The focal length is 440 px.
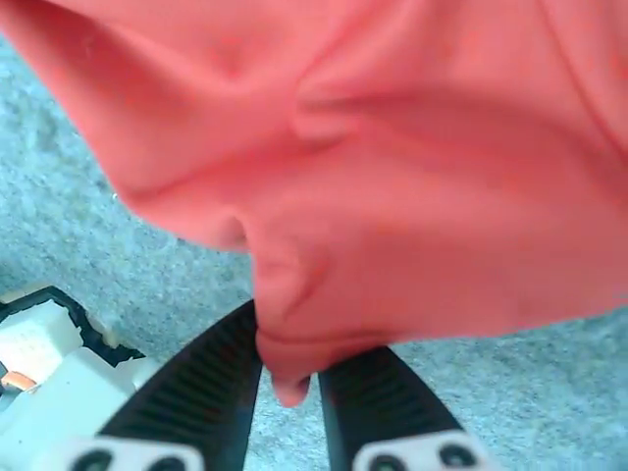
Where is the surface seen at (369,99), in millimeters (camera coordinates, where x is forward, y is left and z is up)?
(108, -11, 33)

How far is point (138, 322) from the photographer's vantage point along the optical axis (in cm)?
21.1

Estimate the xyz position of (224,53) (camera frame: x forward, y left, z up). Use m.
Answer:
(0.111, 0.025, 0.046)

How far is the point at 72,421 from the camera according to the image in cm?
18.2

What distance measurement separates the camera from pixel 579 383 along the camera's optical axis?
155mm

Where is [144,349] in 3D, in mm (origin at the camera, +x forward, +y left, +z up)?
(223, 89, -57)

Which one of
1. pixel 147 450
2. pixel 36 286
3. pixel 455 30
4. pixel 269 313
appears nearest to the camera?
pixel 147 450

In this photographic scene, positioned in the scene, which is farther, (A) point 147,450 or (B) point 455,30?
(B) point 455,30

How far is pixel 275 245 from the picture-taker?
0.391 ft

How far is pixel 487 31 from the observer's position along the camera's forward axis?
0.311 feet

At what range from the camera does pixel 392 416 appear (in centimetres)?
8.8

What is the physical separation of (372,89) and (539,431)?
153 millimetres

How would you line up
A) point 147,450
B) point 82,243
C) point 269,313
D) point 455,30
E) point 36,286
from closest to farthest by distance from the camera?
point 147,450 < point 455,30 < point 269,313 < point 82,243 < point 36,286

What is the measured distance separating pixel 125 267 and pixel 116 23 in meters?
0.106

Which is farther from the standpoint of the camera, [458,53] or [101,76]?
[101,76]

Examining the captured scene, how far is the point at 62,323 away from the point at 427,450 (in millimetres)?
208

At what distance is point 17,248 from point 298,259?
0.160 meters

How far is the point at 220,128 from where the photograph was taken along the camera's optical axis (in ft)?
0.399

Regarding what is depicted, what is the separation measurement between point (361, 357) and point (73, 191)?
0.429ft

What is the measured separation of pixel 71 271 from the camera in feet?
0.666

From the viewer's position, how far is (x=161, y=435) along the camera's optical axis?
8.0 cm

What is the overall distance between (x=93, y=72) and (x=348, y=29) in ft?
0.239
